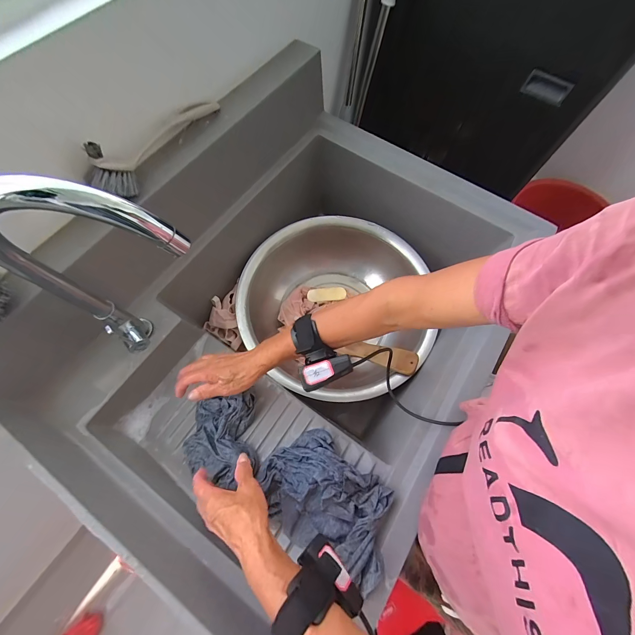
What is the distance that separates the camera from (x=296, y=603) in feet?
0.794

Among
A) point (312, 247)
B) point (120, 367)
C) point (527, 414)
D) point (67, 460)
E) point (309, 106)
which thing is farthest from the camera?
point (312, 247)

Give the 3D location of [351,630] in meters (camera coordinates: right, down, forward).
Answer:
(0.027, 0.252, 0.236)

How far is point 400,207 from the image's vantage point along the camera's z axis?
0.675 m

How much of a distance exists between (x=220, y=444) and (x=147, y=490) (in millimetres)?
108

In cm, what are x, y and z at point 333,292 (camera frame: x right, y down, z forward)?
(3.9, -6.0, 69.0)

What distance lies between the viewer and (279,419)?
1.578 ft

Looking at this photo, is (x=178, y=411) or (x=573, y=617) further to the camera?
(x=178, y=411)

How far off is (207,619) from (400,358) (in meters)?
0.452

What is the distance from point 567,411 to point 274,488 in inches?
13.97

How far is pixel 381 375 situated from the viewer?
592mm

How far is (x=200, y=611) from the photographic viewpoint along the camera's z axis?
0.311 meters

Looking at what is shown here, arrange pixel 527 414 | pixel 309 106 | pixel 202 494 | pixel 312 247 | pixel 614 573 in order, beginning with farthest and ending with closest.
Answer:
1. pixel 312 247
2. pixel 309 106
3. pixel 202 494
4. pixel 527 414
5. pixel 614 573

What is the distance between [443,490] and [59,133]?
2.163 feet

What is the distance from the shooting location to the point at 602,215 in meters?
0.184

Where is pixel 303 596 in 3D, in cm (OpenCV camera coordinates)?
(-1.2, 23.5, 24.7)

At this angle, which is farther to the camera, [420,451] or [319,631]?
[420,451]

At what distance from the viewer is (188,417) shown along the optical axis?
49.8cm

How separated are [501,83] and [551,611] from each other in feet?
2.969

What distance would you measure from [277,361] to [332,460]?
0.157 metres

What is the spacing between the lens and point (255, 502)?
309 mm

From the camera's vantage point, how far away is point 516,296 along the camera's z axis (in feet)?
0.754

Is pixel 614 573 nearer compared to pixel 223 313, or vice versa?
pixel 614 573
